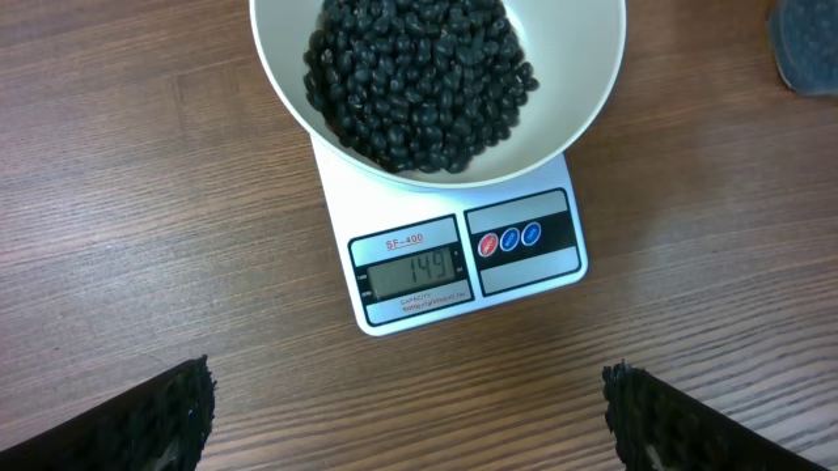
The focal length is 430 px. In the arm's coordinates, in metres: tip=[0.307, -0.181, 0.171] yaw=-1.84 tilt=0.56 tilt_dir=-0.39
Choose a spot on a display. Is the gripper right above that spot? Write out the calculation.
Display: pixel (402, 275)
Going straight down, the gripper lands at: (397, 319)
Offset right in the picture ≈ 0.003 m
Offset up in the picture ≈ 0.027 m
Picture right, in the arm's axes = (cos(yaw), sin(yaw)) = (cos(-1.84), sin(-1.84)) = (-0.266, -0.964)
Picture up, in the arm's axes = (-sin(yaw), cos(yaw)) = (0.964, -0.266)
Move = offset right * picture right + offset up * picture up = 0.003 * (-0.266, -0.964) + 0.027 * (0.964, -0.266) = (0.025, -0.010) m
New position = tip + move = (0.307, -0.181) + (0.025, -0.010) = (0.332, -0.191) m
Length of the move = sqrt(0.025^2 + (-0.010)^2) = 0.027 m
Lined up (within 0.02 m)? 0.027 >= 0.02, so no
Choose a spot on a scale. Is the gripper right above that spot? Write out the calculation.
Scale: pixel (449, 250)
Going straight down, the gripper lands at: (397, 319)
Offset right in the picture ≈ 0.032 m
Offset up in the picture ≈ 0.042 m
Picture right, in the arm's axes = (cos(yaw), sin(yaw)) = (cos(-1.84), sin(-1.84)) = (-0.266, -0.964)
Picture up, in the arm's axes = (-sin(yaw), cos(yaw)) = (0.964, -0.266)
Move = offset right * picture right + offset up * picture up = 0.032 * (-0.266, -0.964) + 0.042 * (0.964, -0.266) = (0.032, -0.042) m
New position = tip + move = (0.307, -0.181) + (0.032, -0.042) = (0.339, -0.223) m
Length of the move = sqrt(0.032^2 + (-0.042)^2) = 0.053 m
Lined up (within 0.02 m)? 0.053 >= 0.02, so no
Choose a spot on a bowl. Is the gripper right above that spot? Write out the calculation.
Bowl: pixel (571, 30)
Going straight down, the gripper lands at: (397, 319)
Offset right in the picture ≈ 0.088 m
Offset up in the picture ≈ 0.157 m
Picture right, in the arm's axes = (cos(yaw), sin(yaw)) = (cos(-1.84), sin(-1.84)) = (-0.266, -0.964)
Picture up, in the arm's axes = (-sin(yaw), cos(yaw)) = (0.964, -0.266)
Move = offset right * picture right + offset up * picture up = 0.088 * (-0.266, -0.964) + 0.157 * (0.964, -0.266) = (0.128, -0.127) m
New position = tip + move = (0.307, -0.181) + (0.128, -0.127) = (0.435, -0.308) m
Length of the move = sqrt(0.128^2 + (-0.127)^2) = 0.180 m
Lined up (within 0.02 m)? 0.180 >= 0.02, so no
